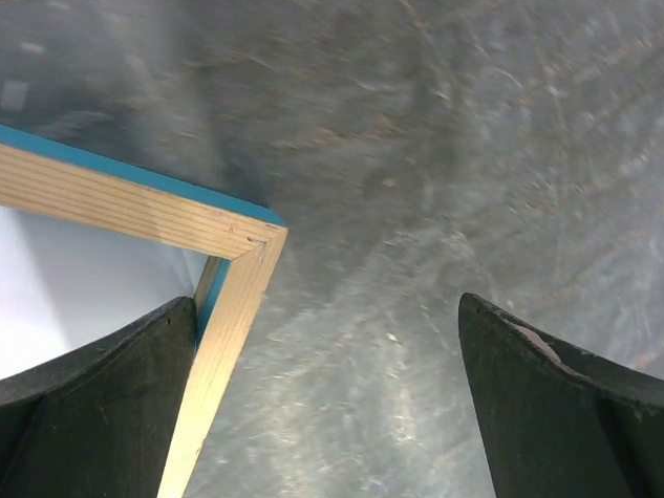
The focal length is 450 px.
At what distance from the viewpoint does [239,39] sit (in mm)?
134

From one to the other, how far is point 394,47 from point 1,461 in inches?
5.98

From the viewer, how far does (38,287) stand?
0.446 feet

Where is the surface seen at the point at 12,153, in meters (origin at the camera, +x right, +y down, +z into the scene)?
(-0.078, -0.023, 0.110)

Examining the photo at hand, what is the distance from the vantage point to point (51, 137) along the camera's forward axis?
123 millimetres

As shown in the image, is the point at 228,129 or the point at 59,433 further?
the point at 228,129

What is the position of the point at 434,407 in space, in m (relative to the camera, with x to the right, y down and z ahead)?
(0.055, 0.086, 0.244)

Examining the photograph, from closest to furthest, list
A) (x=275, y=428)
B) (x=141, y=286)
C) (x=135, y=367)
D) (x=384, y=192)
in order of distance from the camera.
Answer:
(x=135, y=367) → (x=141, y=286) → (x=384, y=192) → (x=275, y=428)

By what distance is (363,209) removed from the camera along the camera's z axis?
0.575 ft

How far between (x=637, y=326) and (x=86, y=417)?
340 millimetres

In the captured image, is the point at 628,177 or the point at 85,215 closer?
the point at 85,215

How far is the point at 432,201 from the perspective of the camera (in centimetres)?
18.9

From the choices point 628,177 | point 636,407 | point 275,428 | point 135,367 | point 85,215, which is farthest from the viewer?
point 628,177

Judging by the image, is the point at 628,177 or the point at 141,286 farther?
the point at 628,177

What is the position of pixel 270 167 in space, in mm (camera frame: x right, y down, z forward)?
(-21, -28, 153)

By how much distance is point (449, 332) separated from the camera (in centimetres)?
22.5

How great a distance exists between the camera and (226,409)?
0.184 metres

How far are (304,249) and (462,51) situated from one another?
9.4 centimetres

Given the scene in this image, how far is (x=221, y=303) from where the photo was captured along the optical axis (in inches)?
5.80

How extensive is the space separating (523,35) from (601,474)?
0.534 ft

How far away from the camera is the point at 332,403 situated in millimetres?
209

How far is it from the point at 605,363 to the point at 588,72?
6.26 inches
